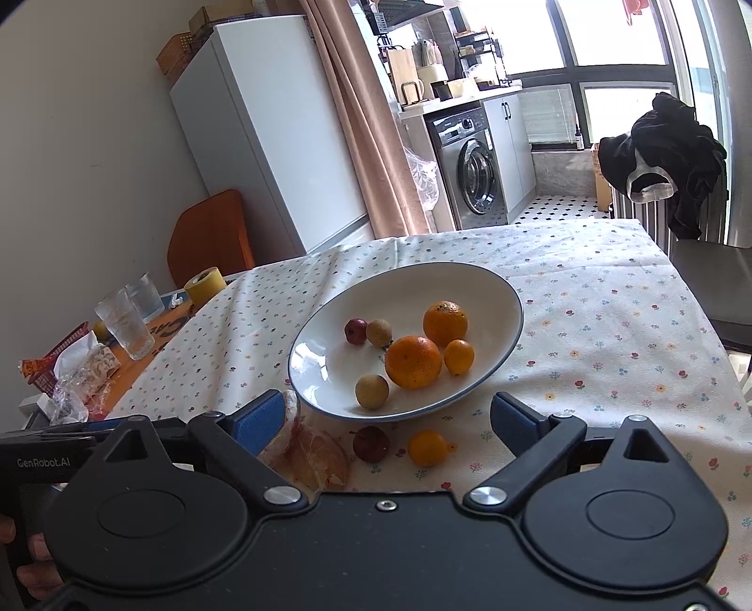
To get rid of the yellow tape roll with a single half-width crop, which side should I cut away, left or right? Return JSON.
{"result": "left"}
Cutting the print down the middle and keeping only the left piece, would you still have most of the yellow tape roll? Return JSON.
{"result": "yes"}
